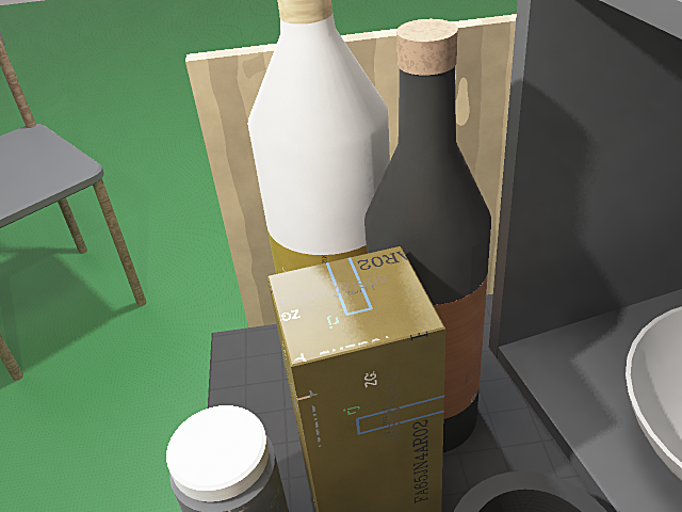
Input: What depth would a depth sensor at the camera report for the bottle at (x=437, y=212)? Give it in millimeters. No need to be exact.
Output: 365 millimeters from the camera.
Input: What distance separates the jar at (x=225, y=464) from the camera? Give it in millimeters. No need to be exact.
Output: The jar at (x=225, y=464) sits about 371 millimeters away.
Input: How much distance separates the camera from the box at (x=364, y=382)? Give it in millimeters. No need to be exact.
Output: About 324 millimeters.
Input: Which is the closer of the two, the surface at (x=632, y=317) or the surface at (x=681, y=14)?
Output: It's the surface at (x=681, y=14).
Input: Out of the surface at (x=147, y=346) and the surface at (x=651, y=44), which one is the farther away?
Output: Farther: the surface at (x=147, y=346)
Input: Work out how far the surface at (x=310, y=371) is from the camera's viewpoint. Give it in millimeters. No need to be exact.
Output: The depth is 310 millimeters.
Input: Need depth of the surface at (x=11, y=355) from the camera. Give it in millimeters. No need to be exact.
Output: Somewhere near 1727 millimeters.
